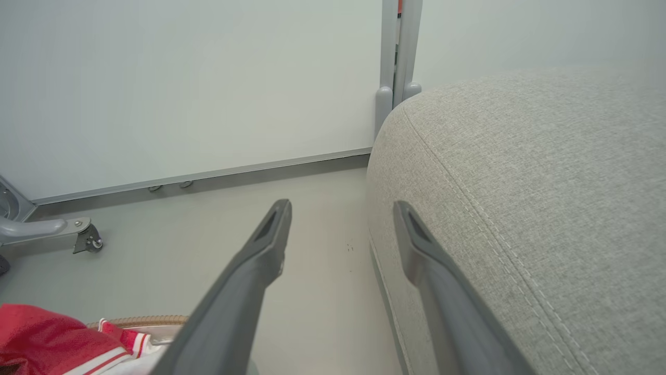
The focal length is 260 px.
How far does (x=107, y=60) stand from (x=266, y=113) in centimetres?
31.2

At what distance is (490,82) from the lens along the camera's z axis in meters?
0.30

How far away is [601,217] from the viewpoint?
0.15m

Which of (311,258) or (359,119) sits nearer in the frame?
(311,258)

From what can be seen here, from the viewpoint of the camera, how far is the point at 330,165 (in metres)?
0.76

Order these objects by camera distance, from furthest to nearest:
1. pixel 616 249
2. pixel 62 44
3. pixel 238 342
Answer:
pixel 62 44 → pixel 616 249 → pixel 238 342

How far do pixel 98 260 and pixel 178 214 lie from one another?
19.9cm

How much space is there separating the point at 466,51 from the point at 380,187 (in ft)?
1.48

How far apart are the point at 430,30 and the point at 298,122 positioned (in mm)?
343

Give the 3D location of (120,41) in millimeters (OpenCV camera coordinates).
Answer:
(-391, -269, 455)

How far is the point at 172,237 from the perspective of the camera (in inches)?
24.35

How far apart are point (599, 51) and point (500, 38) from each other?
0.29 meters

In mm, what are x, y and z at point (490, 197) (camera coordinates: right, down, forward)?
(119, 8, 191)

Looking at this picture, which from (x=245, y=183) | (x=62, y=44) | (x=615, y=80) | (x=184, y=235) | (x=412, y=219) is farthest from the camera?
(x=245, y=183)

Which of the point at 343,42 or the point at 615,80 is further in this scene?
the point at 343,42

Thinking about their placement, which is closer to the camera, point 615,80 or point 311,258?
point 615,80

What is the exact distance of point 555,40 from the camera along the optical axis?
1.861 feet

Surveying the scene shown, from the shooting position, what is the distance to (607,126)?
7.82 inches

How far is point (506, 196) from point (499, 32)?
552mm

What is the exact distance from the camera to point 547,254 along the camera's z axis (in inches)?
5.95

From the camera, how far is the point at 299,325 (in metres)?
0.45

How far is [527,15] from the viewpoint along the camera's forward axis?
1.726 ft

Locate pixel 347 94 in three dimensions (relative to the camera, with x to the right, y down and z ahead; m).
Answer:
(0.036, -0.212, 0.589)
